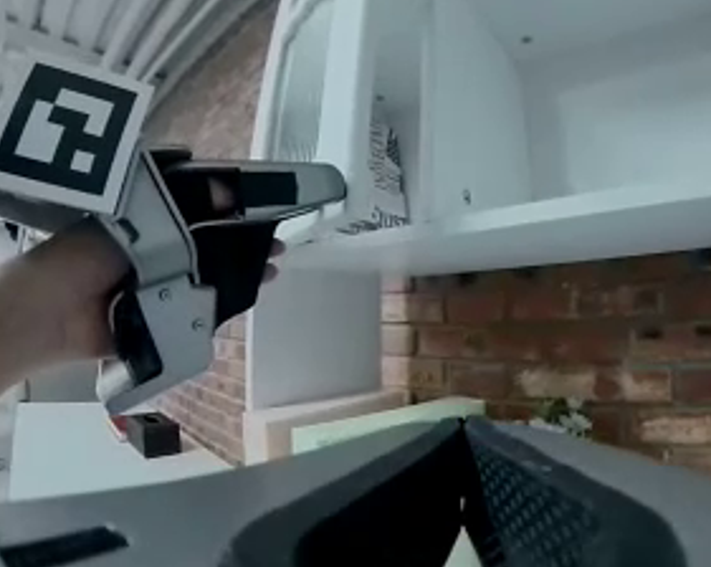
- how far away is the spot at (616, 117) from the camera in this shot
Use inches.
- 15.0 in
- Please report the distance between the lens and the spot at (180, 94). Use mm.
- 1989 mm
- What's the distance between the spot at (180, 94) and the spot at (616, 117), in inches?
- 87.9 in
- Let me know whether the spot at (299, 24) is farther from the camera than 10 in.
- Yes
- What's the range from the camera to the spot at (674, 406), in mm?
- 371 mm
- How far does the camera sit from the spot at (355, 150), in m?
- 0.242 m
